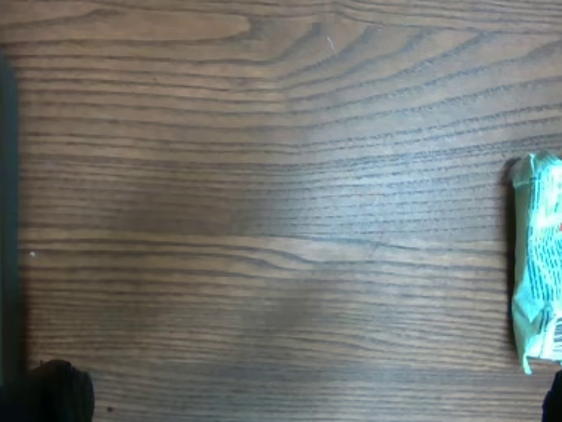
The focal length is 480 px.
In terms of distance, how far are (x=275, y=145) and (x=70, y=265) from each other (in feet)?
0.427

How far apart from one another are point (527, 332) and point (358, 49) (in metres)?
0.180

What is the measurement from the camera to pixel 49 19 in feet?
0.895

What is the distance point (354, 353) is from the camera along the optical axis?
26.5 cm

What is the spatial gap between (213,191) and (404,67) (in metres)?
0.128

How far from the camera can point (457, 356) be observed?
26.4 centimetres

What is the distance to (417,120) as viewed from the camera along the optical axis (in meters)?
0.267

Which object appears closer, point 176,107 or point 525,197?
point 525,197

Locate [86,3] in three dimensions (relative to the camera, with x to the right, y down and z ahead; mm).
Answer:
(-106, -114, 273)

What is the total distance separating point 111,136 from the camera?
0.271 metres

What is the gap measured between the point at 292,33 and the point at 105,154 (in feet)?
0.403

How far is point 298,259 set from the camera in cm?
26.7

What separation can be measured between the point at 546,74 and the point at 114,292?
0.894 feet

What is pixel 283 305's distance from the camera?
26.7cm

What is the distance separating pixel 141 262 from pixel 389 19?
19.4cm

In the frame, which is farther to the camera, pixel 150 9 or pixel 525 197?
pixel 150 9

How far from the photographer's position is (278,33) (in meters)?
0.270

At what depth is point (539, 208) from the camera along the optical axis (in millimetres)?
241

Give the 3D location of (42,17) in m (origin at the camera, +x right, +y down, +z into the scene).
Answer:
(-0.130, -0.106, 0.273)

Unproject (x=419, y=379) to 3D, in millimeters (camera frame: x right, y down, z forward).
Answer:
(78, 95, 264)
